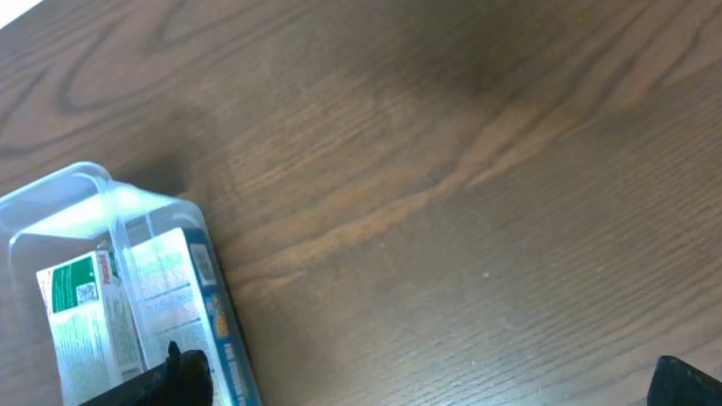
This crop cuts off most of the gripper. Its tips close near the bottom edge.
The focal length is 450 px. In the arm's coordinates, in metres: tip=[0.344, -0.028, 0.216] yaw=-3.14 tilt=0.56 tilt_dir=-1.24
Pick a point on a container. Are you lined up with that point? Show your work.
Container: at (75, 213)
Where the gripper would land: (493, 308)
Offset right in the image ≈ -0.300 m
Offset up in the image ≈ 0.065 m
Image right, in the arm's axes = (cos(yaw), sin(yaw)) = (cos(-3.14), sin(-3.14)) = (-1.000, -0.002)
Image up, in the arm's axes = (-sin(yaw), cos(yaw)) = (0.002, -1.000)
Move = offset right * image right + offset up * image up = -0.300 * (-1.000, -0.002) + 0.065 * (0.002, -1.000) = (0.300, -0.064) m
Target = tip + move = (0.344, -0.028) + (0.300, -0.064) = (0.644, -0.092) m
Length of the move = sqrt(0.300^2 + (-0.064)^2) = 0.307 m
Lined up (within 0.02 m)? 0.307 >= 0.02, so no
